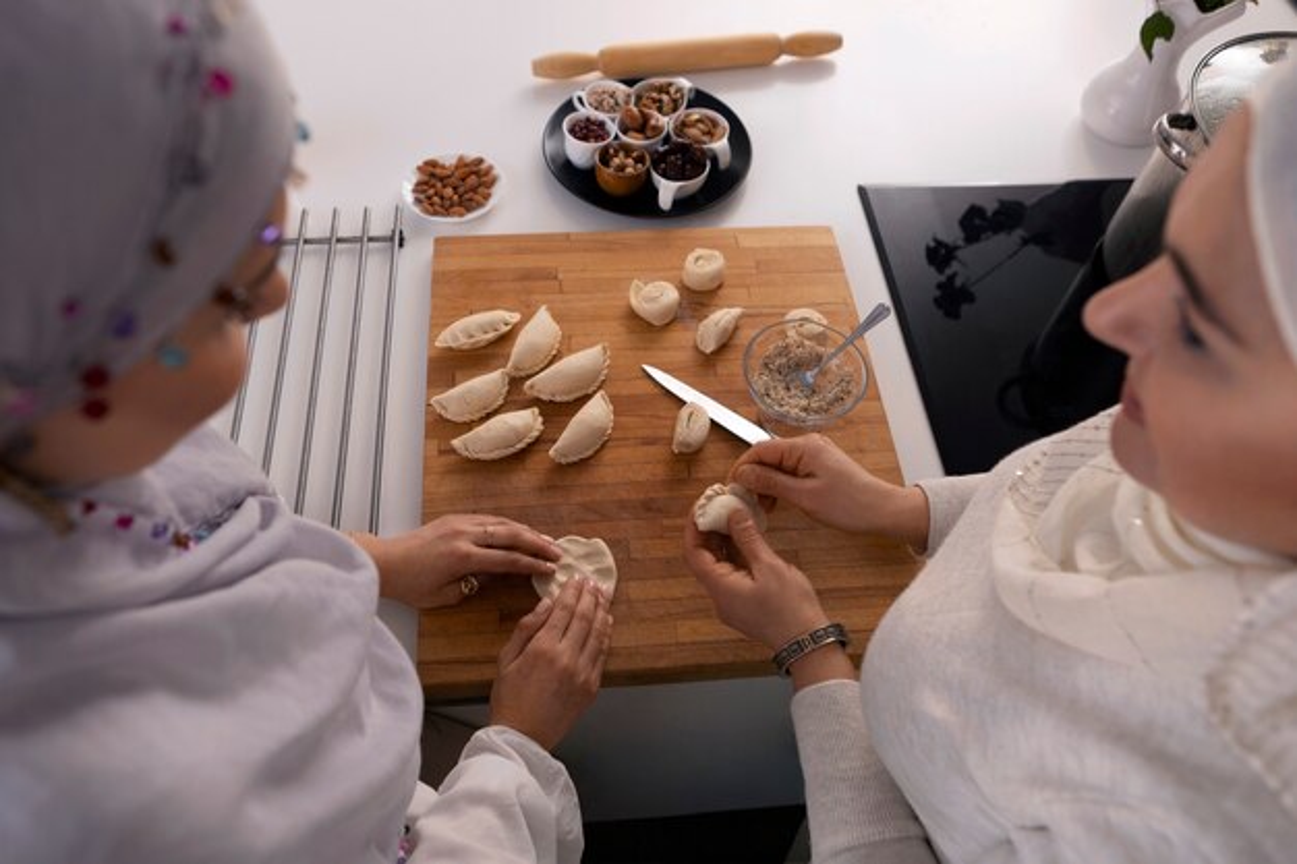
In the real world, how long is the rolling pin?
Answer:
41.2 centimetres.
Give me the longest visible dimension of the black round tray.
Answer:
24.9 centimetres.
What's the 3D distance the black round tray seen at (649, 189) to the rolling pin seen at (684, 56)?
Answer:
23.8 centimetres.
What is the depth value of the white kitchen knife?
Answer:
111.1 centimetres.
Quick one: the stainless steel rod seen at (382, 384) or the rolling pin, which is farther out from the camera?
Answer:
The rolling pin.
